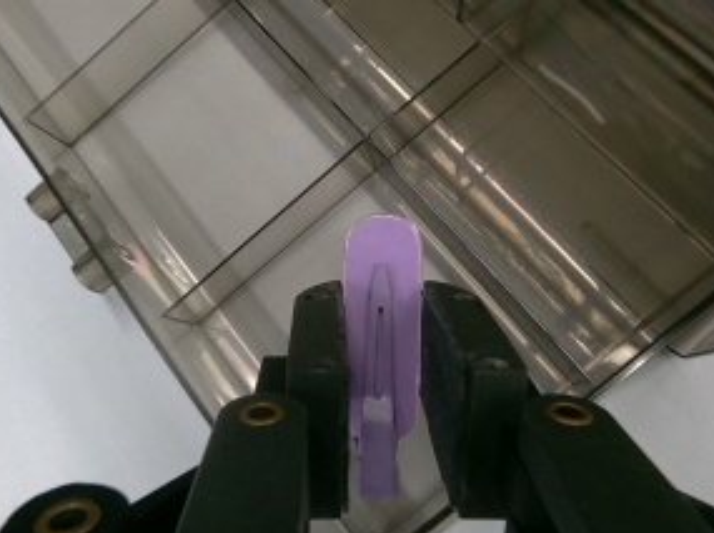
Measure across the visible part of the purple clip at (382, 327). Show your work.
Physical size ≈ 4.7 cm
Edge pixels: (382, 216), (382, 496)
Size in the image = 496 − 216 = 280 px
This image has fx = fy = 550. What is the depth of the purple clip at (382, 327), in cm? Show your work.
Distance = focal length × physical size ÷ size in the image = 550 × 4.7 ÷ 280 = 9.2 cm
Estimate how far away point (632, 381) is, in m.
0.125
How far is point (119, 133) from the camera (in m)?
0.162
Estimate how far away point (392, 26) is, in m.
0.150
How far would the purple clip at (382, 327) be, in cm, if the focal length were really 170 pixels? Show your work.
Distance = focal length × physical size ÷ size in the image = 170 × 4.7 ÷ 280 = 2.9 cm
